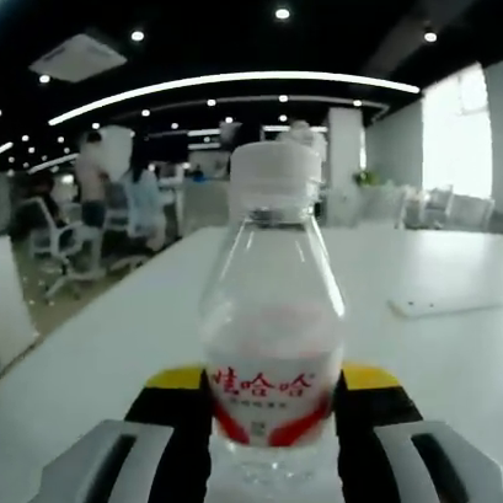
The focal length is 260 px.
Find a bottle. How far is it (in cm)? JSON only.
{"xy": [272, 312], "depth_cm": 7.6}
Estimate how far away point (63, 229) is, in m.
1.712
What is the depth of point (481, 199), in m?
1.762
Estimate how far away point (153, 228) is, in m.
2.422
